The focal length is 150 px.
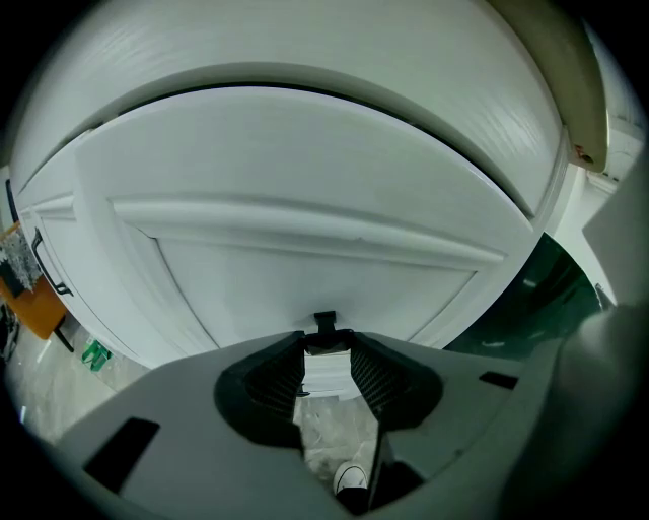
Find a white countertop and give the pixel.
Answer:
(303, 72)

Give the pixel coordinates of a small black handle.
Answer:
(326, 323)

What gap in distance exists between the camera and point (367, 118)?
0.121ft
